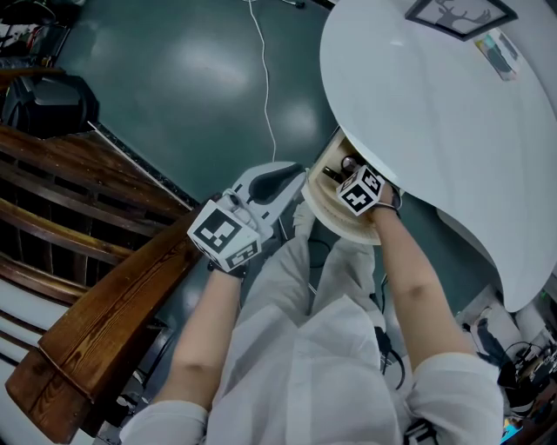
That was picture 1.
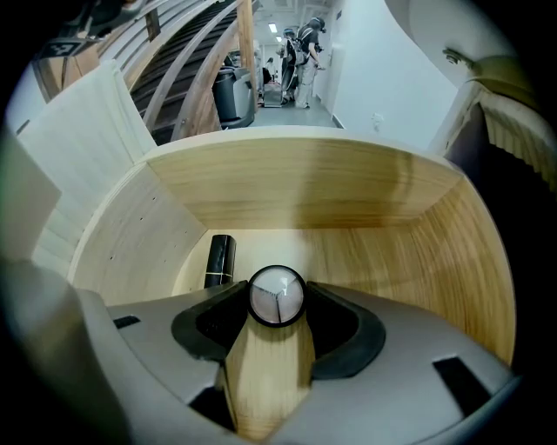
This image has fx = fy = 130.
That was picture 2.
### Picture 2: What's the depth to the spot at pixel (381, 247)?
12.7 cm

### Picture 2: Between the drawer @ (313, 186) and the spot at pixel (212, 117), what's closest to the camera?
The drawer @ (313, 186)

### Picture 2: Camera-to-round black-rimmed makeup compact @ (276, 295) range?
9.5 cm

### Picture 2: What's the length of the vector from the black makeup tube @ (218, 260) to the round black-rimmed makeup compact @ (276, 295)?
5.9 cm

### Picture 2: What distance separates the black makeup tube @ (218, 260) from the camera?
10.8 cm

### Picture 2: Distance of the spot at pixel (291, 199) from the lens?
10.1 cm

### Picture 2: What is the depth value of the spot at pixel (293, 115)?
160.7 cm

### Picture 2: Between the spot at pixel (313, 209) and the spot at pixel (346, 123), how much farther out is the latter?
111.7 cm

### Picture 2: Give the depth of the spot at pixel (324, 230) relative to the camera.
14.1 cm

